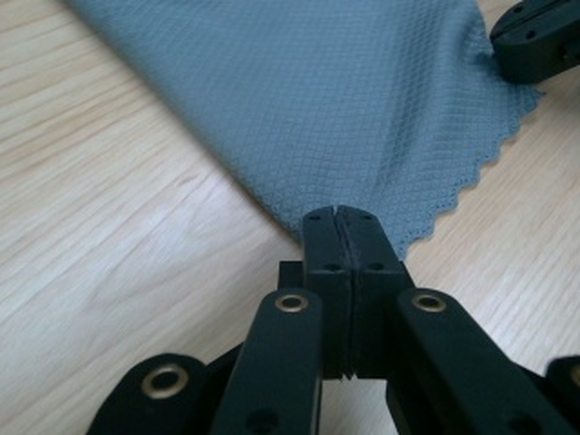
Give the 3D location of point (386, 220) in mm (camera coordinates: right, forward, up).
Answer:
(27, 108, -1)

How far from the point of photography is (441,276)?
11.2cm

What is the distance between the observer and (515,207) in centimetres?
12.5

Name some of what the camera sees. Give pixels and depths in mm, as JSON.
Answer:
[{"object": "grey cloth", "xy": [321, 100], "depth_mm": 125}]

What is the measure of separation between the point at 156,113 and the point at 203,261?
0.174 feet

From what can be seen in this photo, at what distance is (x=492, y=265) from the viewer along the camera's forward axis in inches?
4.56

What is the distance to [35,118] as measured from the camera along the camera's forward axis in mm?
121

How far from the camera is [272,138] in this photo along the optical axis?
11.5cm

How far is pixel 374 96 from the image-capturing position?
0.420 feet

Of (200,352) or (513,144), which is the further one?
(513,144)

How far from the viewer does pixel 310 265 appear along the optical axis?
70 mm

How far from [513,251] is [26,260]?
138 mm

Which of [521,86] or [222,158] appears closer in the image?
[222,158]

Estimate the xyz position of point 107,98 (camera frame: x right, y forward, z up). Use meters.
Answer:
(-0.059, 0.127, 0.038)

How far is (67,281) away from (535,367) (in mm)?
126

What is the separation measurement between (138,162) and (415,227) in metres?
0.084

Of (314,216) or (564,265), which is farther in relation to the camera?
(564,265)

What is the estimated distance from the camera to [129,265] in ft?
0.343
